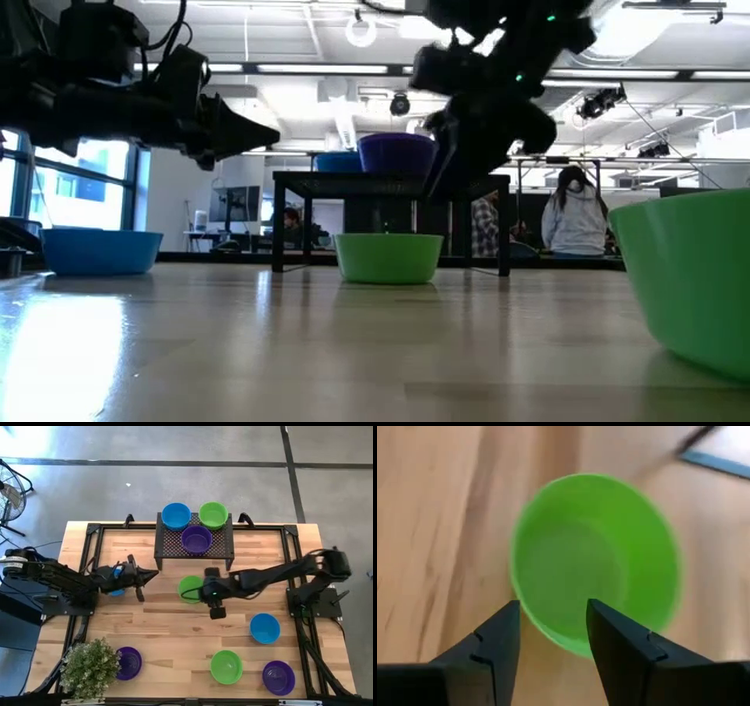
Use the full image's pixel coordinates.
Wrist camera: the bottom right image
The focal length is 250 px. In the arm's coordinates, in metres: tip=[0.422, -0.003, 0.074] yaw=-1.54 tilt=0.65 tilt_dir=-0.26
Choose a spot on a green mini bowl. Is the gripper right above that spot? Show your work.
Green mini bowl: at (594, 562)
Spot straight below the gripper: (522, 619)
Gap right in the image ≈ 0.059 m
Gap up in the image ≈ 0.046 m
Image right, in the arm's axes = (cos(yaw), sin(yaw)) = (cos(-1.54), sin(-1.54)) = (0.031, -1.000)
Image up, in the arm's axes = (-sin(yaw), cos(yaw)) = (1.000, 0.031)
Move = gap right × image right + gap up × image up = 0.059 × (0.031, -1.000) + 0.046 × (1.000, 0.031) = (0.048, -0.058) m
Goal = tip + move = (0.422, -0.003) + (0.048, -0.058) = (0.470, -0.061) m
Distance to move = √(0.048² + (-0.058)²) = 0.075 m
Lined up (within 0.02 m)? 0.075 ≥ 0.02, so no
